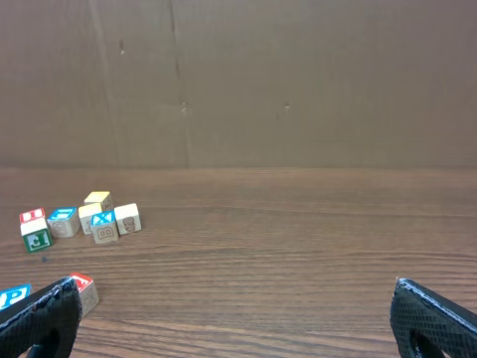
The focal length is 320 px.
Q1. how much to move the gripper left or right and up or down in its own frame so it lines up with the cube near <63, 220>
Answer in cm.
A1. left: 23.5; down: 16.3

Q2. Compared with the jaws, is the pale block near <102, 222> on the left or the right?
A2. left

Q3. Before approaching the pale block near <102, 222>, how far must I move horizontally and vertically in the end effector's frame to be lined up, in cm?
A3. left: 17.5; down: 15.9

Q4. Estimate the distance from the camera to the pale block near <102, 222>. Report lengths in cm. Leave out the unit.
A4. 42.6

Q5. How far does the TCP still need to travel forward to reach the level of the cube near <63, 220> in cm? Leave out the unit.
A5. 30.0

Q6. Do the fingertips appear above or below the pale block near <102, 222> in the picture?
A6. below

